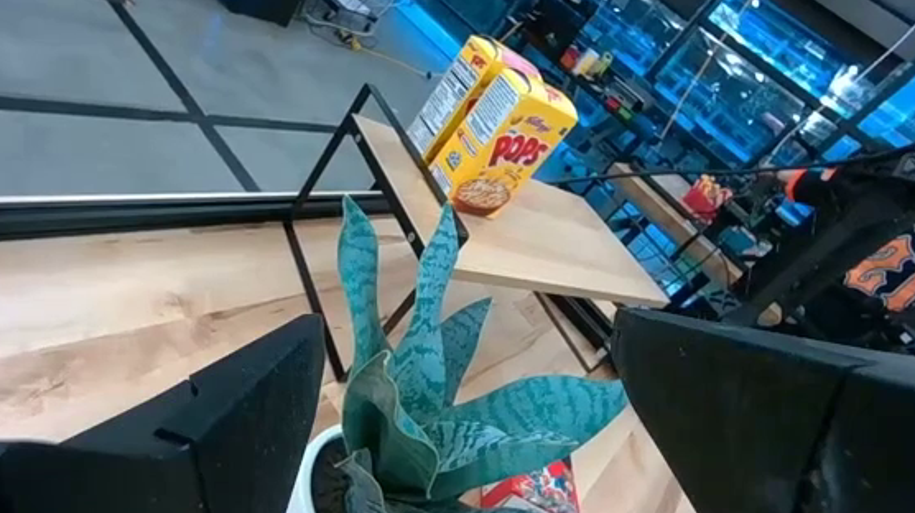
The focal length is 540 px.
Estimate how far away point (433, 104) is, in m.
0.483
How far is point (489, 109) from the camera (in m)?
0.439
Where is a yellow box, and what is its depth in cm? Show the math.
Position in the image: (520, 120)
Edge pixels: (451, 199), (549, 86)
Span in the image = sqrt((549 - 451)^2 + (199 - 86)^2) = 150 px
Actual span: about 12.6 cm
Distance from the camera = focal length * actual span / span in the image = 540 * 12.6 / 150 = 45.4 cm
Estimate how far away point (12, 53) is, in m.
1.541
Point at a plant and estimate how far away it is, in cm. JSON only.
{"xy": [407, 469], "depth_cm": 24.9}
